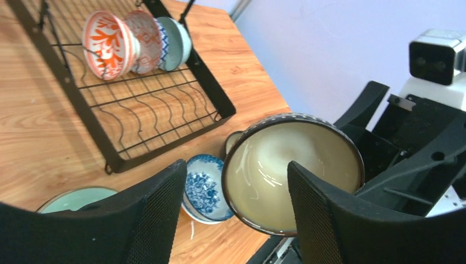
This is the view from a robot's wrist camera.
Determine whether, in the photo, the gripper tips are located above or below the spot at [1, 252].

Above

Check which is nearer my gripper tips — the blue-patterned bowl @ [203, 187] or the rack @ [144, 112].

The blue-patterned bowl

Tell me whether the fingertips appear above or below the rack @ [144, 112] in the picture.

Below

